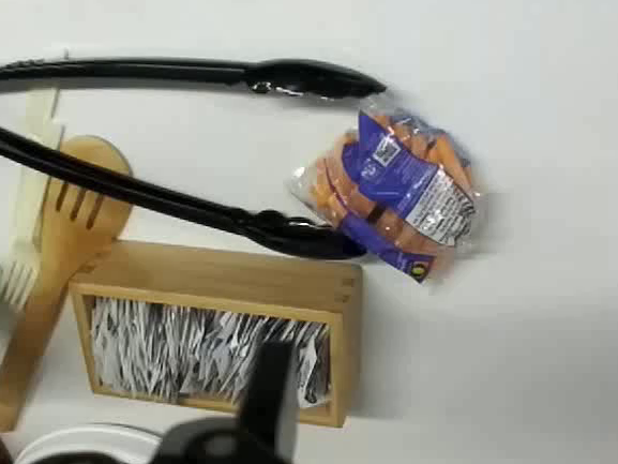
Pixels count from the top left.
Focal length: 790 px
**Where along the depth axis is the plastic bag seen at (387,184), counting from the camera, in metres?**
0.436 metres, roughly.

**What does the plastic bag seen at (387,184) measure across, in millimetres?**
roughly 92 millimetres

